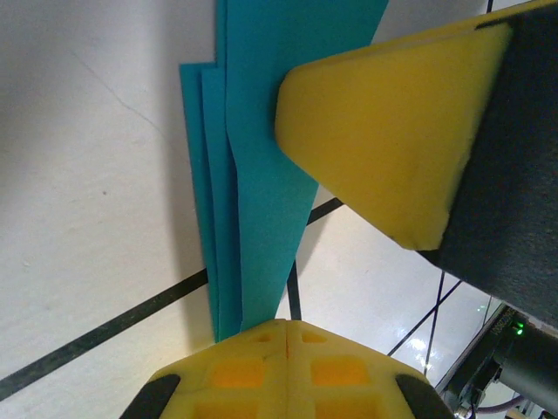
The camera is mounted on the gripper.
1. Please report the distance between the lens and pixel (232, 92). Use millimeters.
64 mm
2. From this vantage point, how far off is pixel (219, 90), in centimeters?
6.3 cm
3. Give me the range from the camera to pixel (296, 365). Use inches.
2.7 in
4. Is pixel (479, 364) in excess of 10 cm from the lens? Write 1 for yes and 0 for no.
1
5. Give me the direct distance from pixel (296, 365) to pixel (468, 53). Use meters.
0.059 m
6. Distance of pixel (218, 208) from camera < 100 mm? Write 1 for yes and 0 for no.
1
